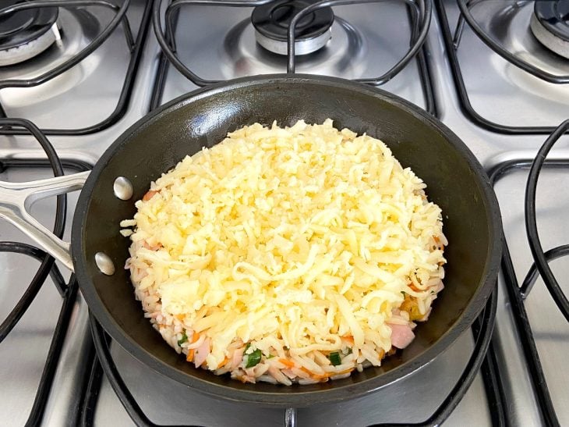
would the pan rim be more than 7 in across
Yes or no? yes
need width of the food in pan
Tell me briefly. It measures about 7.8 in.
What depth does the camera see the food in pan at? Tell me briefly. Roughly 20.3 in from the viewpoint.
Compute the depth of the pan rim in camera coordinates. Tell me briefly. Close to 17.4 in.
